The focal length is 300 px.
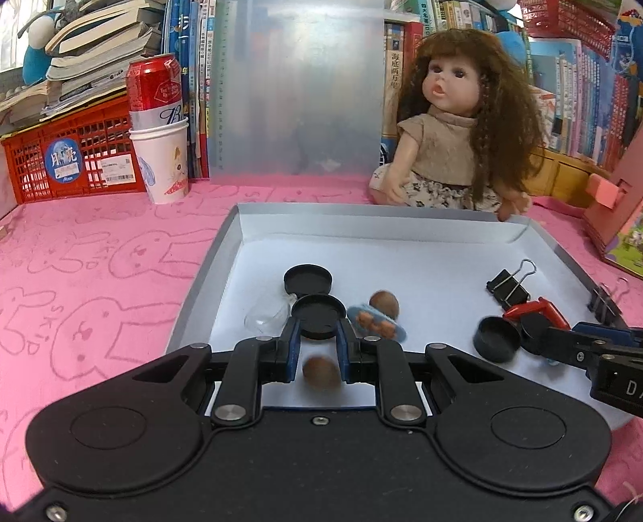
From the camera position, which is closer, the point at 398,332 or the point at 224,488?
the point at 224,488

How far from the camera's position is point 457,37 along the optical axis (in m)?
0.226

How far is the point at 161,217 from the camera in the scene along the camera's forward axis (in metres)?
0.304

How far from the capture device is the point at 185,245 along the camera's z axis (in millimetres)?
256

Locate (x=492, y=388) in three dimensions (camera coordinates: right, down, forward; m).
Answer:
(0.044, 0.035, 0.062)

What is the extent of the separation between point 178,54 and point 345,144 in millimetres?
262

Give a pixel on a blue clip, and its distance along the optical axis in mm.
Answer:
(376,321), 167 mm

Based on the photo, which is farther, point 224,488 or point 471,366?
point 471,366

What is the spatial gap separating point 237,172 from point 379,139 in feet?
0.632

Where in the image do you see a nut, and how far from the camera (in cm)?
[385,303], 18.1 cm

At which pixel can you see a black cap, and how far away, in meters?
(320, 315), 0.179 meters

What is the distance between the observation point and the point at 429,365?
8.8 centimetres

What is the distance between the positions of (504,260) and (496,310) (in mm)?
76

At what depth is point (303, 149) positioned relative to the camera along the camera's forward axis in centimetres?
38.1

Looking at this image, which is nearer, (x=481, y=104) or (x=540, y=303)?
(x=540, y=303)

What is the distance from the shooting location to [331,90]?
1.149ft

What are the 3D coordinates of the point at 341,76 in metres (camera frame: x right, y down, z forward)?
(0.027, -0.229, 0.341)

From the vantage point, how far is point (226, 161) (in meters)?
0.370

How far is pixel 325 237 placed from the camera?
10.55 inches

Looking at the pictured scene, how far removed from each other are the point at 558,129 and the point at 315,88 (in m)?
0.409
